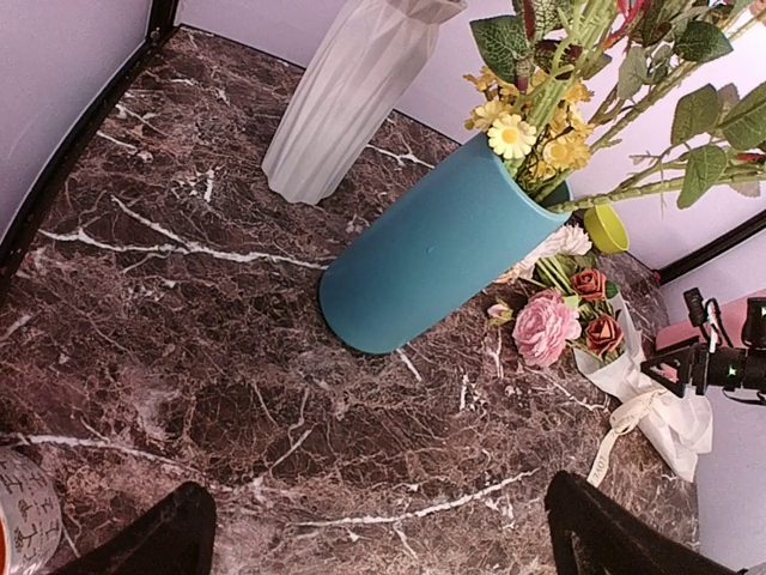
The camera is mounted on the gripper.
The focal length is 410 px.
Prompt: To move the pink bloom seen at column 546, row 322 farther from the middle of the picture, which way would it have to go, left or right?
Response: Right.

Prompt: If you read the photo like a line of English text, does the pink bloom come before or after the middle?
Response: After.

